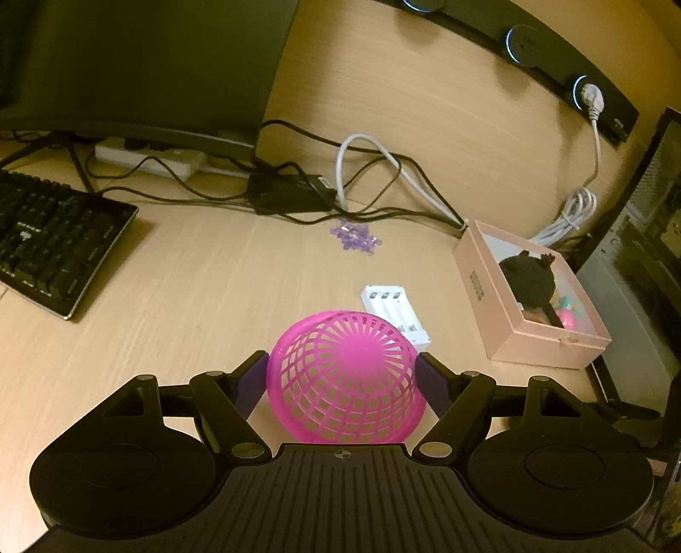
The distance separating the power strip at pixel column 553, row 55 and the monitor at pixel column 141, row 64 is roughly 48.7 centimeters.
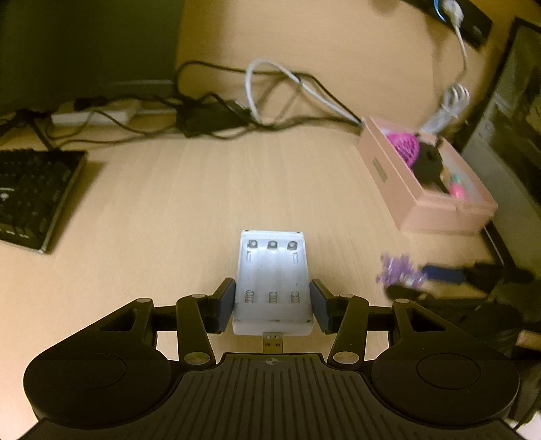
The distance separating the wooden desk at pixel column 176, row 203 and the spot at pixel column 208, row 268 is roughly 8.8 centimeters.
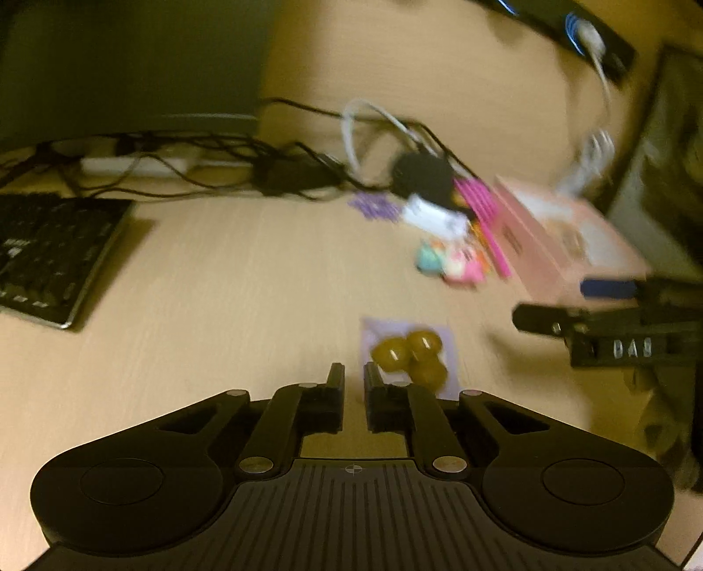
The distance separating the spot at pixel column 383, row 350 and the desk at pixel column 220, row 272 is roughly 14.1 centimeters.
